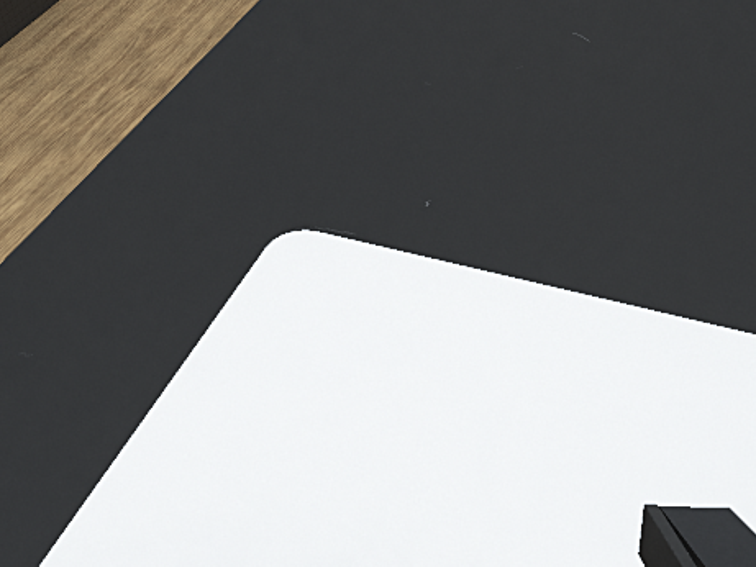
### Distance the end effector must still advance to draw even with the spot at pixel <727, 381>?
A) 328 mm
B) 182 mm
B)

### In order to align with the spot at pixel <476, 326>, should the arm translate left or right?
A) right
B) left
A)

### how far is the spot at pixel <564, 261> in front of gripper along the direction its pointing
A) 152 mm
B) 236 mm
B)

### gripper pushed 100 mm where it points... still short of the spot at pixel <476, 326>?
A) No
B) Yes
B)

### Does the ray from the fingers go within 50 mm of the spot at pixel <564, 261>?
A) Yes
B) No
B)

